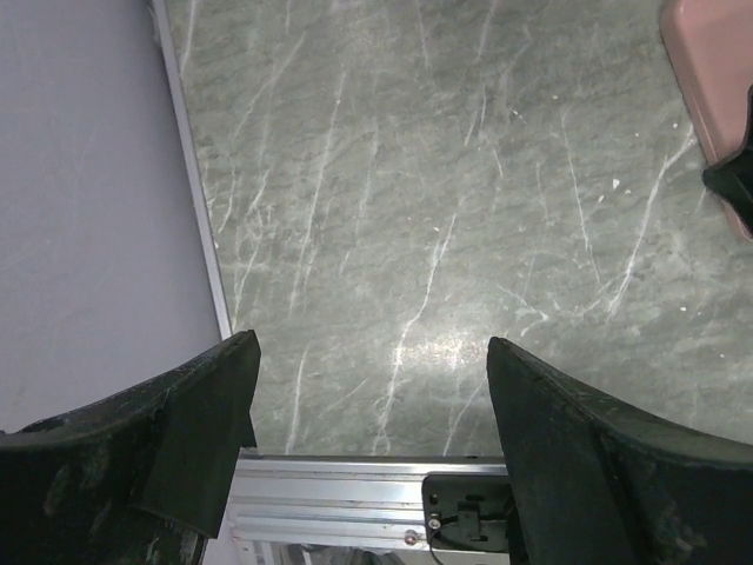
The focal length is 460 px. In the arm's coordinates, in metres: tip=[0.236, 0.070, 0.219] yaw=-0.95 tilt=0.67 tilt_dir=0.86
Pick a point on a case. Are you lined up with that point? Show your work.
Case: at (706, 70)
Where the gripper would land, going straight down: (434, 249)
Offset right in the picture ≈ 0.170 m
Offset up in the picture ≈ 0.118 m
Picture right, in the arm's axes = (cos(yaw), sin(yaw)) = (cos(-0.95), sin(-0.95)) = (0.582, -0.813)
Picture up, in the arm's axes = (-sin(yaw), cos(yaw)) = (0.813, 0.582)
Move = offset right × picture right + offset up × picture up = 0.170 × (0.582, -0.813) + 0.118 × (0.813, 0.582) = (0.195, -0.070) m
New position = tip + move = (0.236, 0.070) + (0.195, -0.070) = (0.431, 0.000) m
Length of the move = √(0.195² + (-0.070)²) = 0.207 m
Lined up (within 0.02 m)? 0.207 ≥ 0.02, so no
